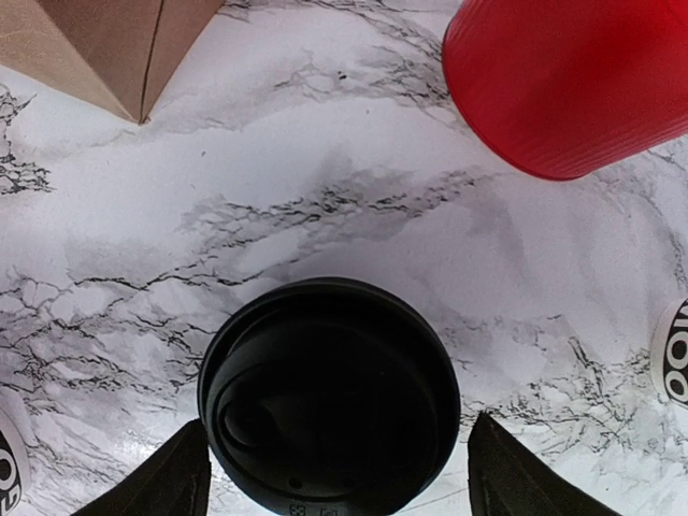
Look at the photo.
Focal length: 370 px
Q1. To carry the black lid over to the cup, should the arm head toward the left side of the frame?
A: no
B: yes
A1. A

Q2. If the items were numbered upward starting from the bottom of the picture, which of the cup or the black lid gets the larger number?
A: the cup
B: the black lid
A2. A

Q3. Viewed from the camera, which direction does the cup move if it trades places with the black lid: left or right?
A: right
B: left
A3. B

